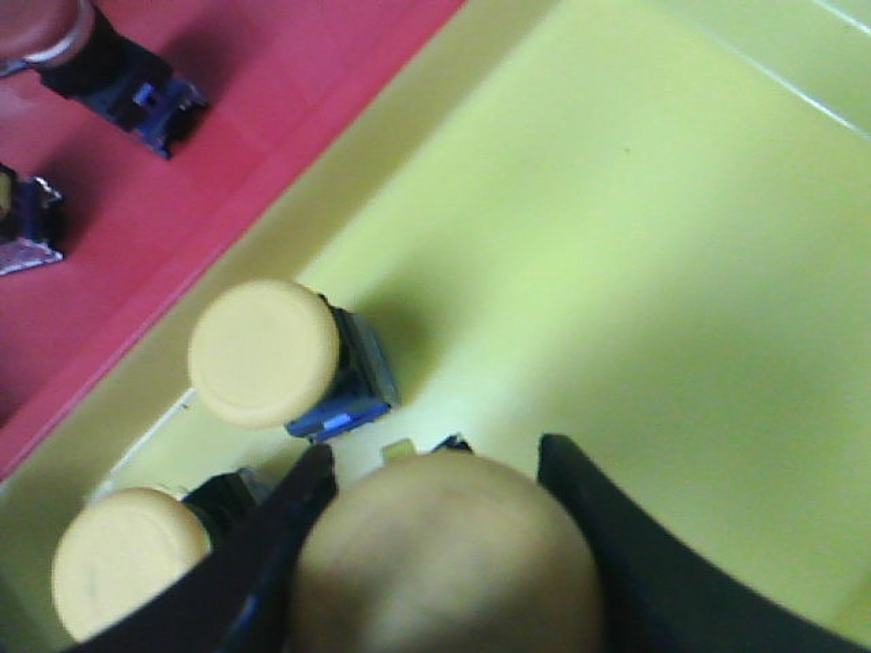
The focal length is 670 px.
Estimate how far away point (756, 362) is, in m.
0.213
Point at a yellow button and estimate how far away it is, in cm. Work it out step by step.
Location: (264, 343)
Edge pixels: (189, 344), (336, 364)
Apparent size = sqrt((336 - 189)^2 + (364 - 344)^2) = 148 px
True size ≈ 3.8 cm
Depth = focal length * true size / apparent size = 670 * 3.8 / 148 = 17.2 cm
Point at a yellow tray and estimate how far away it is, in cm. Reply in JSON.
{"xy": [596, 230], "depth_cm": 23.3}
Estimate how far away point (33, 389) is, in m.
0.260
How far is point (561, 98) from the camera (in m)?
0.247
